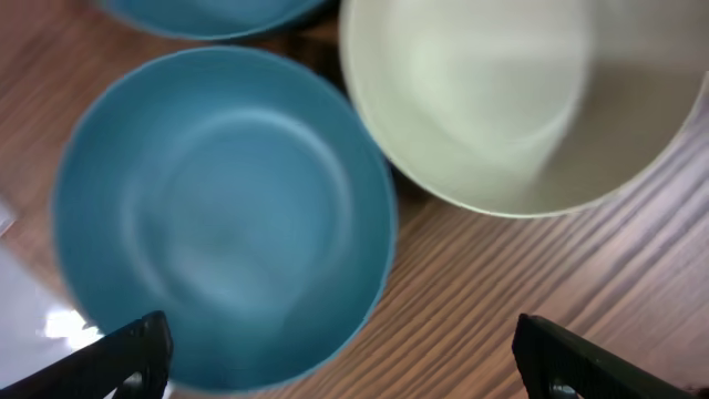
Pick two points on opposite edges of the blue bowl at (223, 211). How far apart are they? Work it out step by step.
Real size ≈ 20.0 cm
Opposite edges: (85, 113), (368, 317)
Apparent size = √((368 − 85)² + (317 − 113)²) = 349 px
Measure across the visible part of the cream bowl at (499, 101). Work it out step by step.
Real size ≈ 18.4 cm
Opposite edges: (358, 109), (695, 109)
Apparent size = 695 − 358 = 337 px
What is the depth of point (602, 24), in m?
0.239
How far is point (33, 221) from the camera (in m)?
0.257
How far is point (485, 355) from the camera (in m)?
0.250
